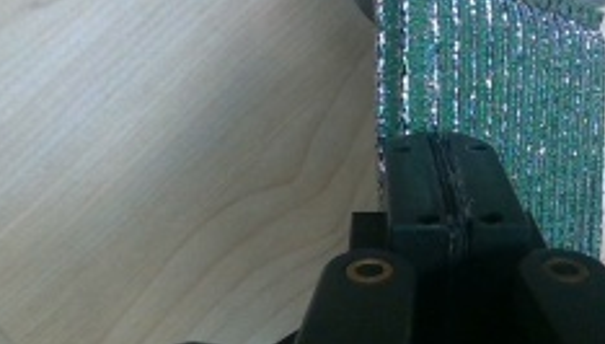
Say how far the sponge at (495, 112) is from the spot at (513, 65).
18mm
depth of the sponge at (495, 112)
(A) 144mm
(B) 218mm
A
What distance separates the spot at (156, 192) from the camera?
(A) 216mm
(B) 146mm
A
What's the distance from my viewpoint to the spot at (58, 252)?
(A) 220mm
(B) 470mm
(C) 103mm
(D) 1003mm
A
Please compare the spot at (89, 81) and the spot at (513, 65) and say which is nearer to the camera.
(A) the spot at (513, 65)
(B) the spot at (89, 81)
A
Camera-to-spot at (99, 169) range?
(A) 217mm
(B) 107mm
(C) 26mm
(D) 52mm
A
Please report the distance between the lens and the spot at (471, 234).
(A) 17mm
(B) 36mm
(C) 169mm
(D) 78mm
D
